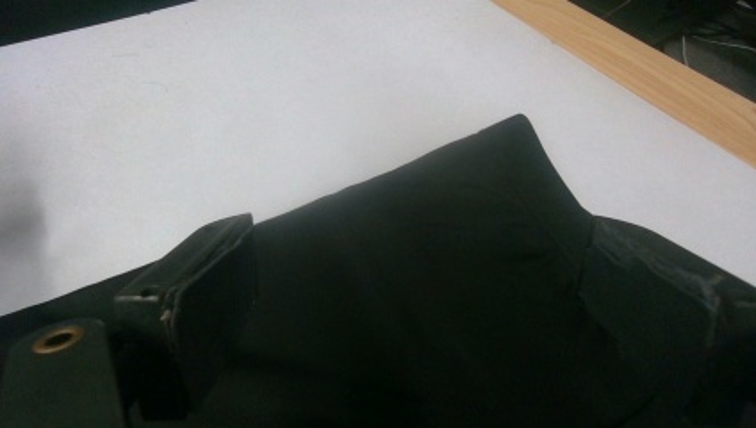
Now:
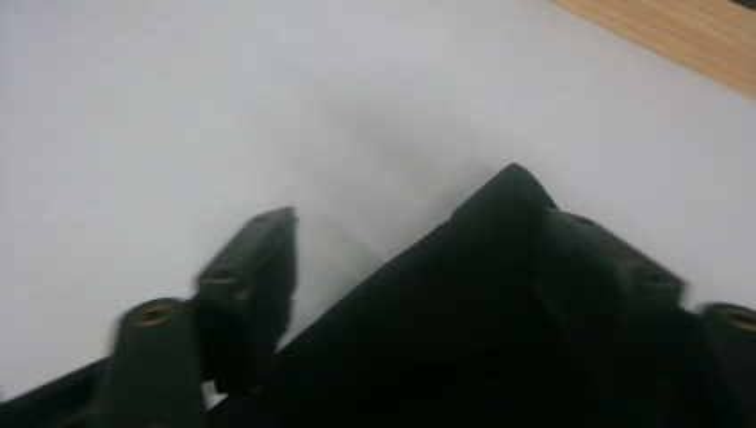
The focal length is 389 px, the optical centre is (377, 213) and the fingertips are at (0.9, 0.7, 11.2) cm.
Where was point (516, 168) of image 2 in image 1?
[523, 121]
